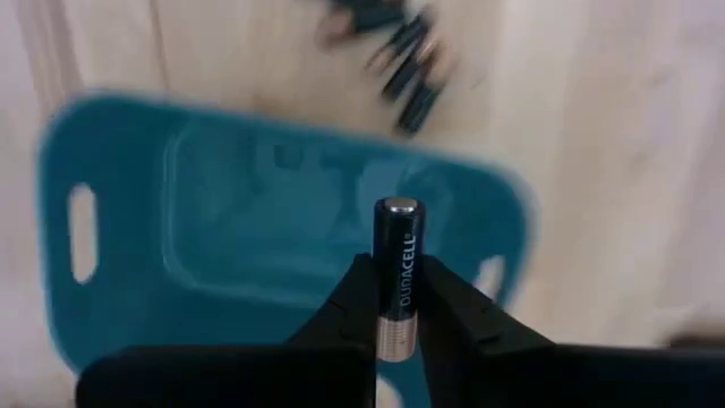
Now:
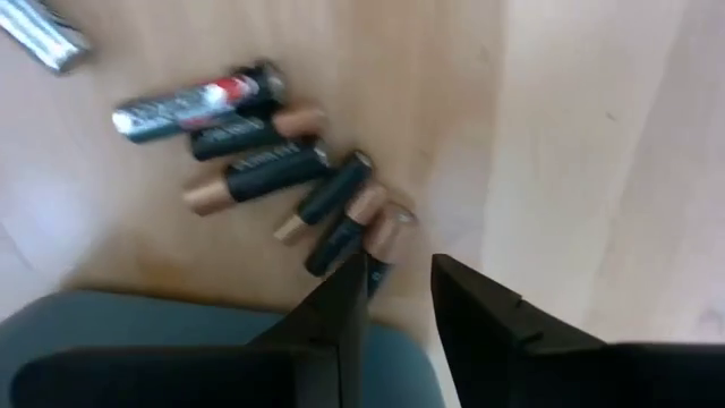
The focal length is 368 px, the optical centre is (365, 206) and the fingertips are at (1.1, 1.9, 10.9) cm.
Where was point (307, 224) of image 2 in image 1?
[394, 54]
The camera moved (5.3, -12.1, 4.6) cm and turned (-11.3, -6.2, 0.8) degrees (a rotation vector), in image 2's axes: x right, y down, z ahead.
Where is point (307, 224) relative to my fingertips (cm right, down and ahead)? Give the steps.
In image 1: (394, 54)
Lens distortion: small
Without the rotation = (394, 54) rotated by (11.3, 6.2, -0.8) degrees = (437, -44)
Disparity in y = -44 − 224 = -268 px
Pixels from centre = -44 − 206 = -250 px
Depth = (focal length × move down − pixels from centre × move ahead) / disparity = (368 × (-12.1) − (-250) × 4.6) / (-268) = (-4452.8 − (-1150)) / (-268) = -3302.8 / (-268) = 12.3 cm
Right of the camera = (x − centre x) × depth / focal length = (307 − 365) × 12.3 / 368 = -1.9 cm
Down from the camera = (y − centre y) × depth / focal length = (224 − 206) × 12.3 / 368 = 0.6 cm
Offset = (right, down, depth) − fingertips = (-1.9, 0.6, 12.3) − (1.1, 1.9, 10.9) = (-3.0, -1.3, 1.4) cm
Between the fingers? no
